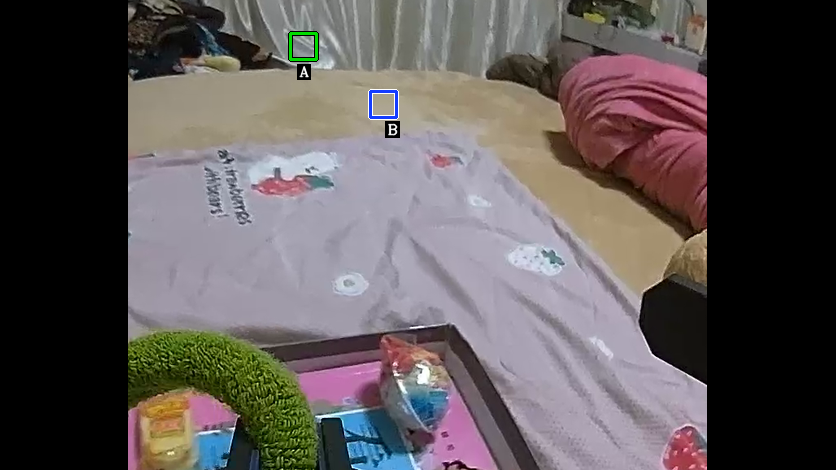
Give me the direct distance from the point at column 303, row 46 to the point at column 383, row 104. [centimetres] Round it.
128
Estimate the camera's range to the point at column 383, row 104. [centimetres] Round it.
118
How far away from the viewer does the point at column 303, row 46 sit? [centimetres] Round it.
223
